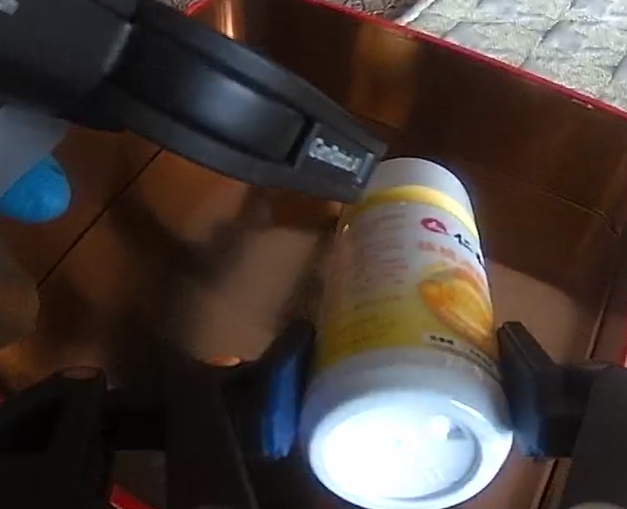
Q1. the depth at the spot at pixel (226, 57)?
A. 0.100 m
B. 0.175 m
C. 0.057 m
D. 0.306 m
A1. A.

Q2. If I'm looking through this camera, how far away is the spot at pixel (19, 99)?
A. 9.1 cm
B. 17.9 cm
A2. A.

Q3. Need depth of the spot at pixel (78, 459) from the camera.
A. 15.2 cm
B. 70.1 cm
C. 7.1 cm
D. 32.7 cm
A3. C.

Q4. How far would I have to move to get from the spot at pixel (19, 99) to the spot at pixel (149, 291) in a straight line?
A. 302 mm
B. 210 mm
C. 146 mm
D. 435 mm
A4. C.

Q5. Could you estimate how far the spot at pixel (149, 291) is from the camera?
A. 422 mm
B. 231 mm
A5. B.

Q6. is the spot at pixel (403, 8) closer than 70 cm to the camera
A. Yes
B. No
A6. A.

